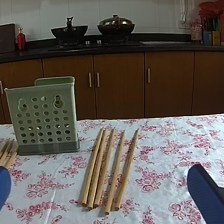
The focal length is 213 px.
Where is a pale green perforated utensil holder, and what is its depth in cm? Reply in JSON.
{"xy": [44, 116], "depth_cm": 38.5}
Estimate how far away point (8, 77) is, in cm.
148.5
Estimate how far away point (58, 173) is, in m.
0.34
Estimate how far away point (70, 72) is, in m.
1.50
